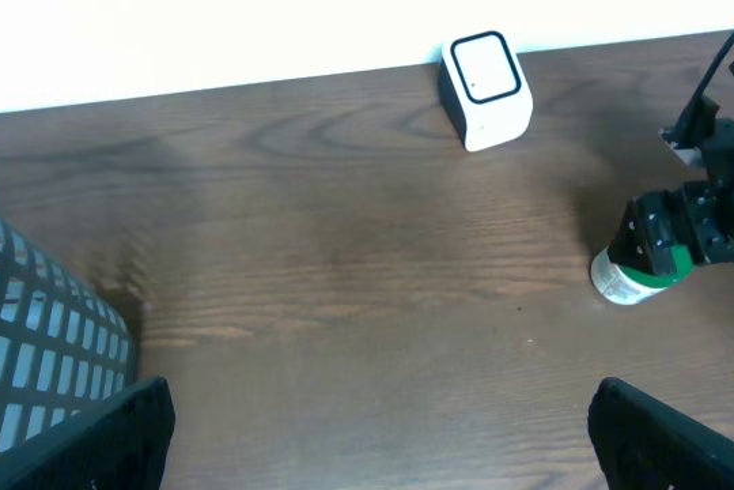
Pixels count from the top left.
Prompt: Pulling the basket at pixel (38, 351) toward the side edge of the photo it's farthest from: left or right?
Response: right

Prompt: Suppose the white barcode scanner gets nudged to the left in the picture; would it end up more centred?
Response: yes

